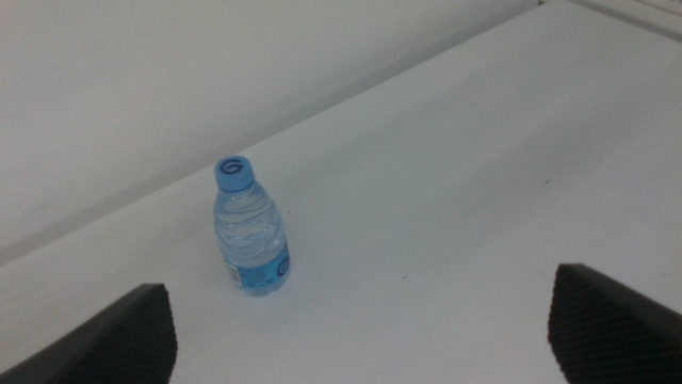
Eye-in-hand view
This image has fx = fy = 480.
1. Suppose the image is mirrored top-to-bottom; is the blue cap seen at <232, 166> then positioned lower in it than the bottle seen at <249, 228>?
Yes.
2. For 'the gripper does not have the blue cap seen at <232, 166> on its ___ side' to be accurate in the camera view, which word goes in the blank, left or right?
Right.
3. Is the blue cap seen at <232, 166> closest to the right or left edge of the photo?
Left.
